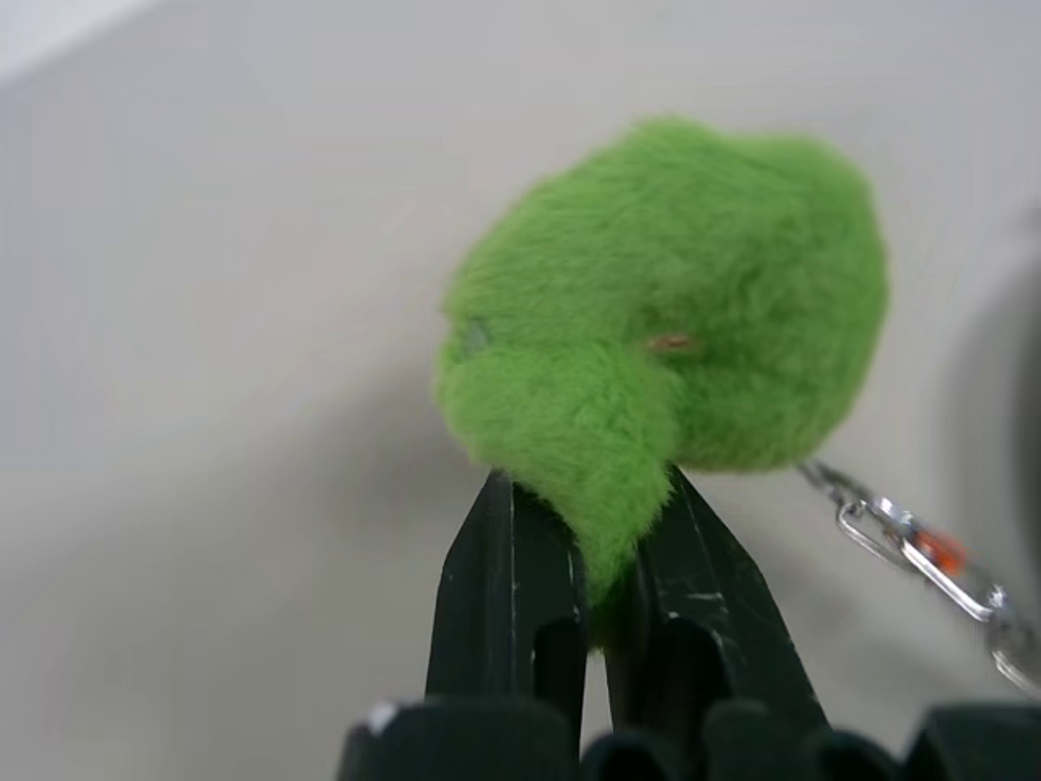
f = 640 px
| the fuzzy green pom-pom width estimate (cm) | 5.4 |
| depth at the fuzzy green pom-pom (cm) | 7.1 |
